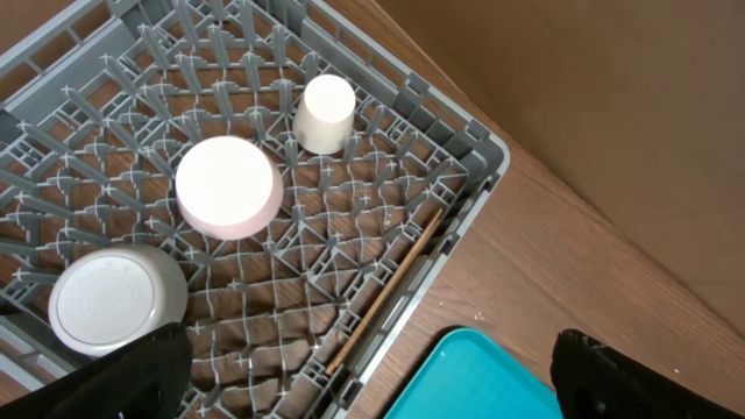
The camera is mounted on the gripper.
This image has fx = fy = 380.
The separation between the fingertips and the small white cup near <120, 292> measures 35.2 cm.
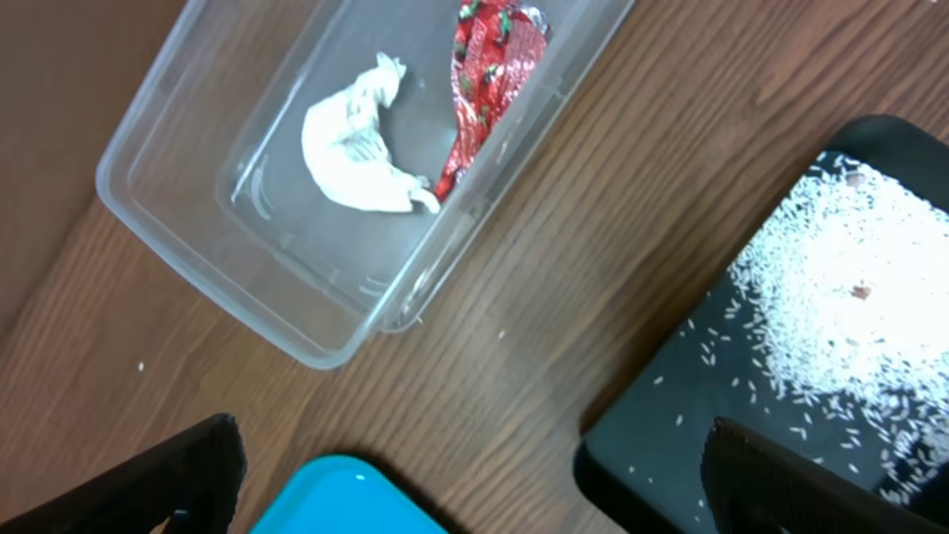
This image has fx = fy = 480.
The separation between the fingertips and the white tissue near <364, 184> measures 24.2 cm.
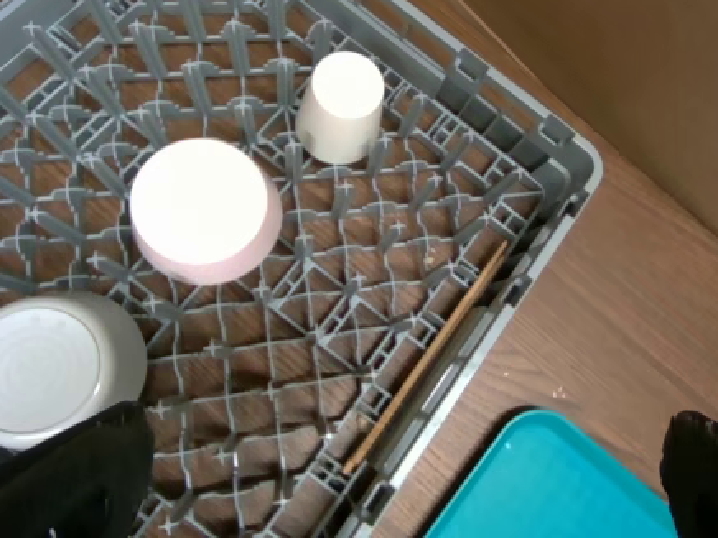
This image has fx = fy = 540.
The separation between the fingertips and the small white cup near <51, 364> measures 35.2 cm.
